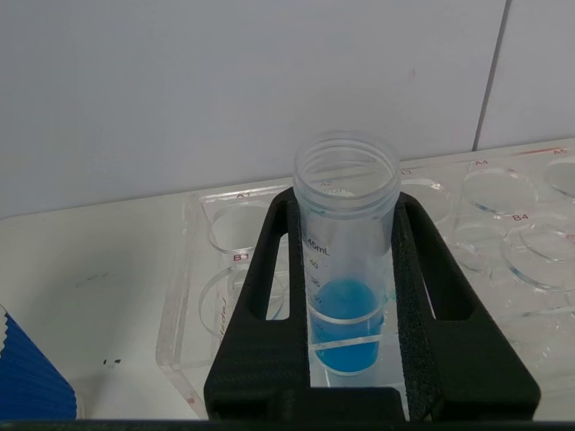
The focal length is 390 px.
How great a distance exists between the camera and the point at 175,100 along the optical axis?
256mm

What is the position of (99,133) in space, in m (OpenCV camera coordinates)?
(-0.127, -0.056, 0.271)

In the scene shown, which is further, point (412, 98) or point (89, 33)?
point (412, 98)

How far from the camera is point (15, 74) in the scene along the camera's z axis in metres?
0.240

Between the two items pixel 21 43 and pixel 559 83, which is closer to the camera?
pixel 21 43

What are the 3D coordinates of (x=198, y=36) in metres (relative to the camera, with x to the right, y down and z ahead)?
(-0.051, -0.103, 0.227)

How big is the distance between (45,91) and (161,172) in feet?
0.286

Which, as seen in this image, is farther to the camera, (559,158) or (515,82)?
(559,158)

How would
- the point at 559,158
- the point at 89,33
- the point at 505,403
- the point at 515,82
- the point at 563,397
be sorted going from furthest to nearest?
the point at 559,158 → the point at 515,82 → the point at 89,33 → the point at 563,397 → the point at 505,403

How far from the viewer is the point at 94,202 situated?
314 millimetres

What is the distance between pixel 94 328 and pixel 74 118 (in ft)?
0.446

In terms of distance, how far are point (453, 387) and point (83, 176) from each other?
299 mm

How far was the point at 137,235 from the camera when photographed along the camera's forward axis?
296 mm

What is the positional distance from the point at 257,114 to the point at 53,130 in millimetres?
137

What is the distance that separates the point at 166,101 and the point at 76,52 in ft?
0.181

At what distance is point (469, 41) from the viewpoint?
0.230 meters

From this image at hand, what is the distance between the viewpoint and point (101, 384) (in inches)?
8.43

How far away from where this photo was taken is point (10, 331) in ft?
0.528

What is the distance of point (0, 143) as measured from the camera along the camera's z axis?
0.274 meters

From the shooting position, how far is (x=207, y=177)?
30.2cm

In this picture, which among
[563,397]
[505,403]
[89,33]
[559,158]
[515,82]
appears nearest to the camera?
[505,403]

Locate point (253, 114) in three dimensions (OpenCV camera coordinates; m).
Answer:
(-0.023, -0.069, 0.265)

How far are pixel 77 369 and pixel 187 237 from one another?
103 millimetres
